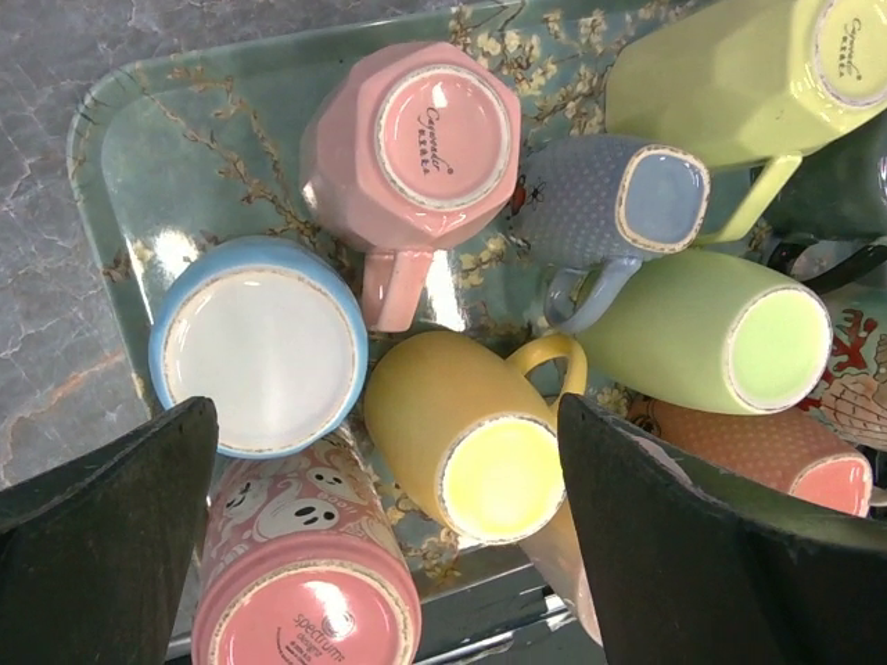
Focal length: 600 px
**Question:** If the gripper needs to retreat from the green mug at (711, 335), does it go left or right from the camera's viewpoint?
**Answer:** Left.

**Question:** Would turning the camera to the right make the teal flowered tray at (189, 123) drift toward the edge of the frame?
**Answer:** Yes.

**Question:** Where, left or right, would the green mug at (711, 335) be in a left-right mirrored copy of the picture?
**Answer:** Left.

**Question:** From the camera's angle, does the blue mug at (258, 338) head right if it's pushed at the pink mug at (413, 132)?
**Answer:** Yes.

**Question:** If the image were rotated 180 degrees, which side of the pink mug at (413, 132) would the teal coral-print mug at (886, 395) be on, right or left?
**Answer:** Left.

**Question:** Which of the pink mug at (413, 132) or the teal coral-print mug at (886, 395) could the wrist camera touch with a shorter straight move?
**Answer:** The pink mug.

